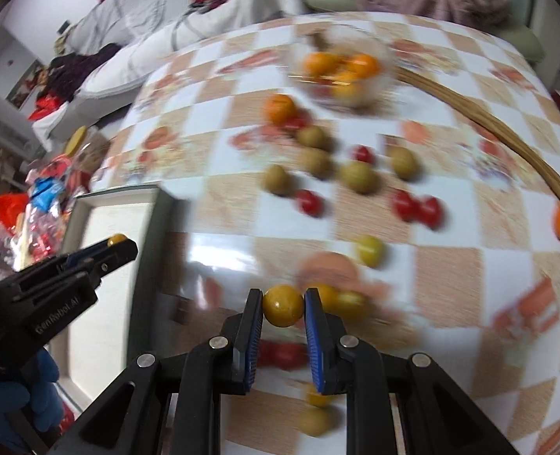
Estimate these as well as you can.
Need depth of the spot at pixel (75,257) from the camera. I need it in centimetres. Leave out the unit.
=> 13.8
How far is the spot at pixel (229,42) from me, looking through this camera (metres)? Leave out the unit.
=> 0.342
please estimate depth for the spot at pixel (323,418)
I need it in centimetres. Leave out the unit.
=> 12.5
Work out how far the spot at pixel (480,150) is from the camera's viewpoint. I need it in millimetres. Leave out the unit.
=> 169
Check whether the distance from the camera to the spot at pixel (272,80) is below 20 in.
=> Yes.
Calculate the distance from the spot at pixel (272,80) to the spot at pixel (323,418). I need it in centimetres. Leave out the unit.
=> 35.6
